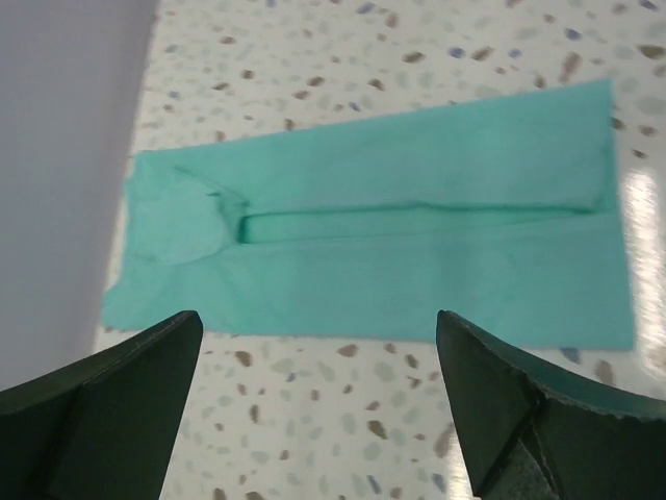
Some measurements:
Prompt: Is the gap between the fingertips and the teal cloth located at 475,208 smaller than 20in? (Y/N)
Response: Y

